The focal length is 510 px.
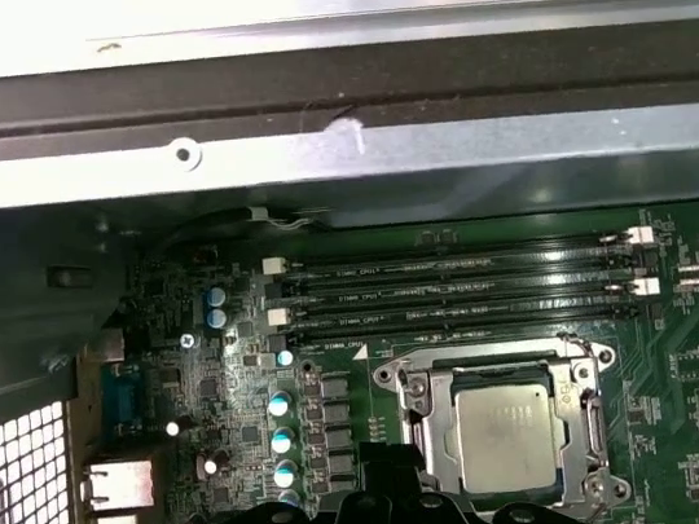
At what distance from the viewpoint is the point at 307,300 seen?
21.6 cm

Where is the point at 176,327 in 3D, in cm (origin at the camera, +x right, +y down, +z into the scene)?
(-7.4, 2.8, 22.0)

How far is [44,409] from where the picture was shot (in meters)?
0.17

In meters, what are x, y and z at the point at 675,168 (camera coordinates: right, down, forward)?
(0.098, -0.028, 0.153)

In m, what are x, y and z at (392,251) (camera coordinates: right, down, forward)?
(0.018, -0.004, 0.219)

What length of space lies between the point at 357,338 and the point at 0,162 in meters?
0.16

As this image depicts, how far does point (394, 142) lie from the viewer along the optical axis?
0.07m

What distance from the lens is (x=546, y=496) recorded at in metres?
0.21

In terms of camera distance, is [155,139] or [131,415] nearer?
[155,139]

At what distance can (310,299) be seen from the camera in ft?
0.71

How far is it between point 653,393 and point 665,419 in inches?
0.47

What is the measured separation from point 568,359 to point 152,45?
0.25 metres

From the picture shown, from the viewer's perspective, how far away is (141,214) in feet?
0.49

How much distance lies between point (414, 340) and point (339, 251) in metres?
0.05

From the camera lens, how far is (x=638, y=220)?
220 millimetres

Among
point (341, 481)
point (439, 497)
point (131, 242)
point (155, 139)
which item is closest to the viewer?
point (155, 139)

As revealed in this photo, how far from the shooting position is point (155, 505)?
19.0 centimetres

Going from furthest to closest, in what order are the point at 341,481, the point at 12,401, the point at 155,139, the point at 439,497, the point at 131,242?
the point at 341,481 → the point at 131,242 → the point at 12,401 → the point at 439,497 → the point at 155,139

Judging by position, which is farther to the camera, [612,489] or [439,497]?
[612,489]

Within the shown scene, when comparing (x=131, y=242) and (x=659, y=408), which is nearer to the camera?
(x=131, y=242)

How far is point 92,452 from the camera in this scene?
0.20 meters

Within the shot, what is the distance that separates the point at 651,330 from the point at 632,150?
0.580ft

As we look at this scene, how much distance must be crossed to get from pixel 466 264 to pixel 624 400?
0.09 m
